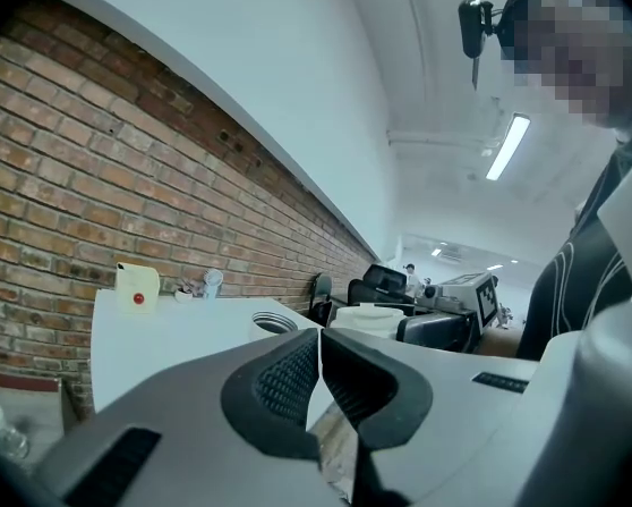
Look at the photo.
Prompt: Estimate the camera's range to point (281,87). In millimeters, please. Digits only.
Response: 489

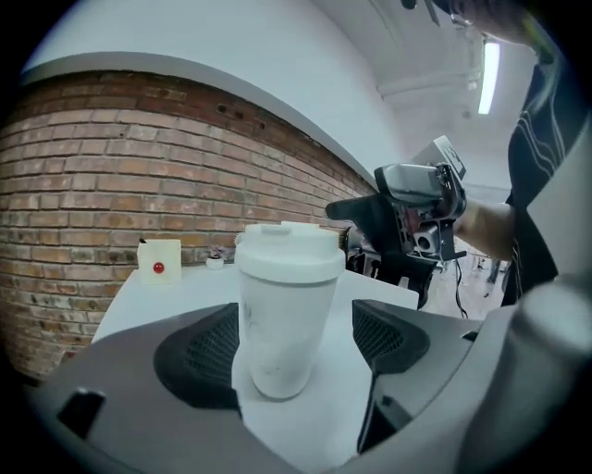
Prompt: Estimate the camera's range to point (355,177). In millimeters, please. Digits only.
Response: 1143

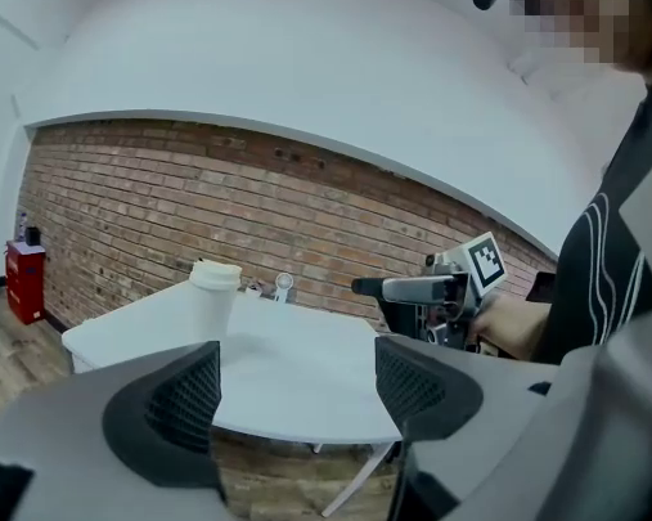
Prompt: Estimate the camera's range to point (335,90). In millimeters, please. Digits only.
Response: 627

